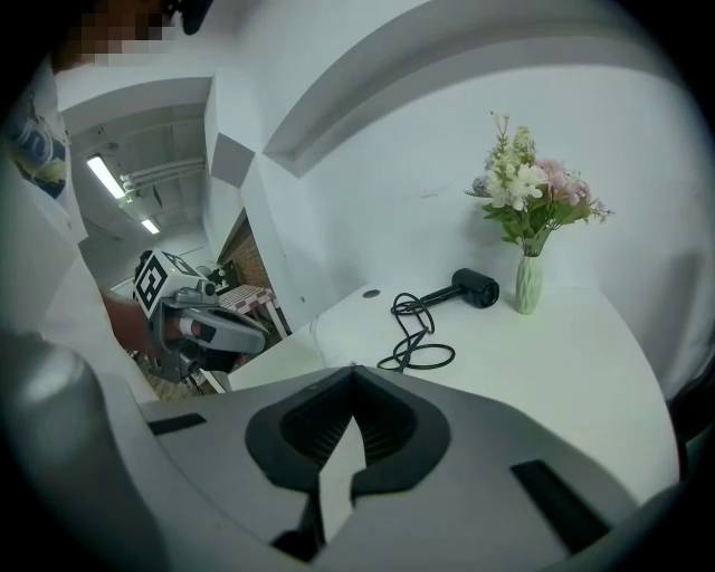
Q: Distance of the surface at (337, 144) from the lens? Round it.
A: ~56cm.
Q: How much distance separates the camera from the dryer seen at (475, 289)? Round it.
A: ~35cm.
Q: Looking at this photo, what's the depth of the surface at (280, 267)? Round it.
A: ~85cm.
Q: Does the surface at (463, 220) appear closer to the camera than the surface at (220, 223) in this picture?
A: Yes.
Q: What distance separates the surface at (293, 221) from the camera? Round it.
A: ~77cm.
